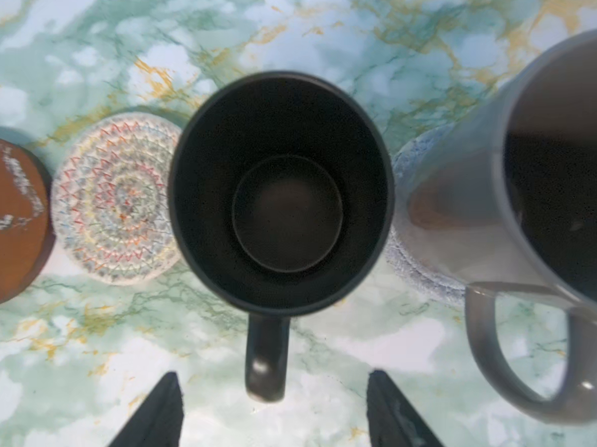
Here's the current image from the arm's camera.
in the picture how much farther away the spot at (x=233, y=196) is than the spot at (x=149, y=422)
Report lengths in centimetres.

13.3 centimeters

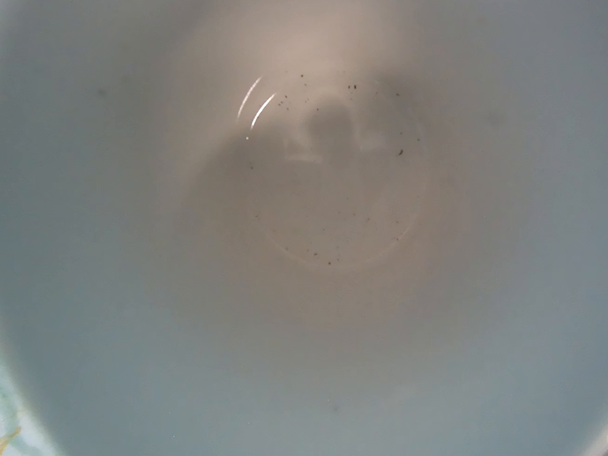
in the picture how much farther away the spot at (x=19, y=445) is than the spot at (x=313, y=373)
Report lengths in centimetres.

14.6 centimeters

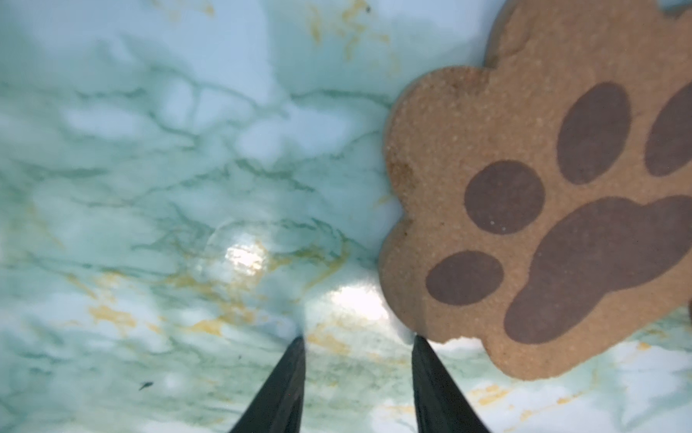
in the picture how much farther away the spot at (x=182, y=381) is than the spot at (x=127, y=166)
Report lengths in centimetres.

3.3 centimeters

